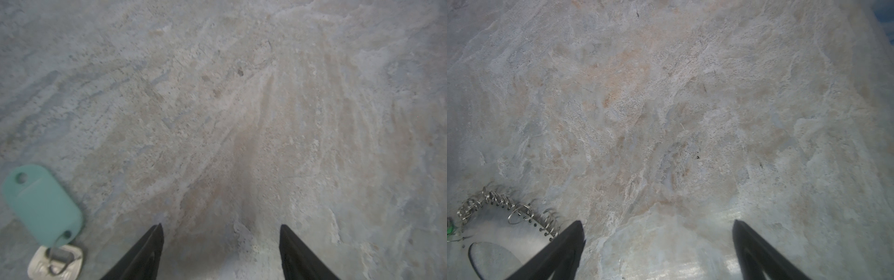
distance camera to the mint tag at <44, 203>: 8.9 cm
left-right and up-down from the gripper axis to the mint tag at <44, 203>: 10.1 cm to the left, then 1.9 cm up
